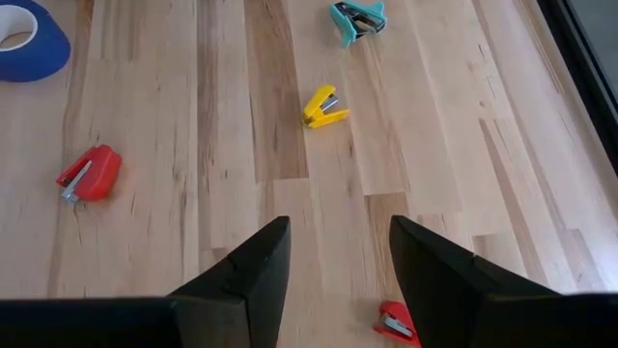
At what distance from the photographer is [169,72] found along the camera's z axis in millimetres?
271

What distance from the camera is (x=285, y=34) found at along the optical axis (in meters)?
0.307

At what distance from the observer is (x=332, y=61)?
0.306 m

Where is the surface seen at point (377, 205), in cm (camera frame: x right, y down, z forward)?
(5.2, 2.6, 26.3)

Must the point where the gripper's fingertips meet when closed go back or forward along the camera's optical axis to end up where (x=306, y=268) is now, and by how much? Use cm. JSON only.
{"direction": "forward", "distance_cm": 12.8}

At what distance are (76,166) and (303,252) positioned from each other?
0.173 m

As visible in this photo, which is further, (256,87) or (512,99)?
(512,99)

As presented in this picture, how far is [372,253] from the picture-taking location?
249mm

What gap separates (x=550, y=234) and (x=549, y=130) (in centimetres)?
11.3

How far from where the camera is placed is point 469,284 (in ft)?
0.202

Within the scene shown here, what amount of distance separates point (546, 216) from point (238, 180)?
28.0 cm

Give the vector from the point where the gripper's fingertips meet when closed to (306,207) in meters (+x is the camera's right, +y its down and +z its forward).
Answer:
(-0.017, 0.008, 0.143)

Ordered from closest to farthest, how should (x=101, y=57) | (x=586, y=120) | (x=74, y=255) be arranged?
(x=74, y=255) → (x=101, y=57) → (x=586, y=120)

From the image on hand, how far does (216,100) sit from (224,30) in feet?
0.253

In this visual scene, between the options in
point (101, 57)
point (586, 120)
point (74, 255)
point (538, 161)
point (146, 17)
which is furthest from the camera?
point (586, 120)

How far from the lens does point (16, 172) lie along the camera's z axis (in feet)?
0.733

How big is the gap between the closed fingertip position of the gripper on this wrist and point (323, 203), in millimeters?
147

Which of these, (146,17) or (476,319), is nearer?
(476,319)

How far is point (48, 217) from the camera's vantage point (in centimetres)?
21.7

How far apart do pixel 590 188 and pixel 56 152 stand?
476 mm

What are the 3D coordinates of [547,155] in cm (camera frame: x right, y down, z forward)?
(23.5, -2.0, 31.3)

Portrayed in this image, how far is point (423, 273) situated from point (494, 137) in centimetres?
28.0

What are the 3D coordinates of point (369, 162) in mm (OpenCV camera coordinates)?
(48, -10, 275)

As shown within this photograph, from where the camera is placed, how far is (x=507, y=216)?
28.1cm

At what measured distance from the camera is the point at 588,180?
1.020ft

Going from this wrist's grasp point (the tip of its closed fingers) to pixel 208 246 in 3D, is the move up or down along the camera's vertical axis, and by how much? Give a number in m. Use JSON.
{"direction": "down", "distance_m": 0.034}
